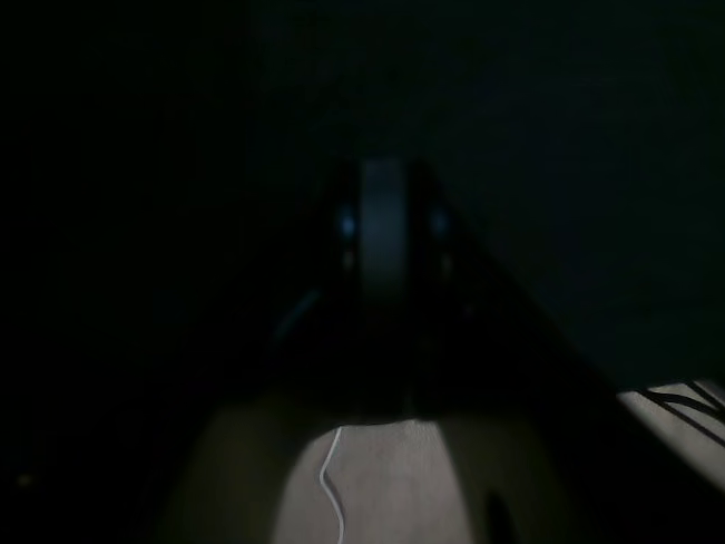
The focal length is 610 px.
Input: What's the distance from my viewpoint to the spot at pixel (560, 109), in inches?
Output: 5.9 inches.
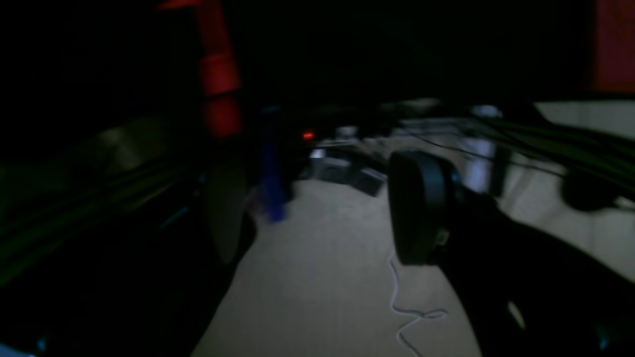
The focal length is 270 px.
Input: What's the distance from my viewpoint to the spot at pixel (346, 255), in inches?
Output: 44.5 inches.
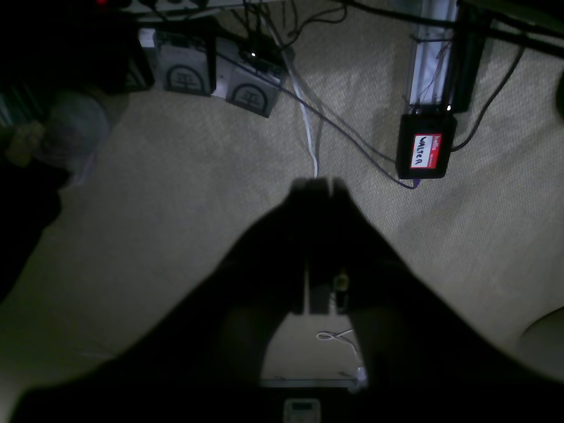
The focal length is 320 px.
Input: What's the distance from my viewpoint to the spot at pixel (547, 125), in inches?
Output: 23.6 inches.
